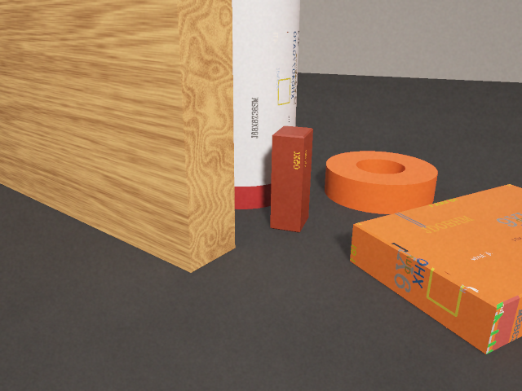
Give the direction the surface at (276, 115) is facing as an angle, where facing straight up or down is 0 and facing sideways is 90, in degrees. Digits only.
90

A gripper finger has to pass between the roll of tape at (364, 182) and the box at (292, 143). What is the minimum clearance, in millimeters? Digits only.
31

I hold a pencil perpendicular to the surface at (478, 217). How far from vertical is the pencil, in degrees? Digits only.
0

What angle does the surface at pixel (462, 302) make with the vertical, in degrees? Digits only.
0

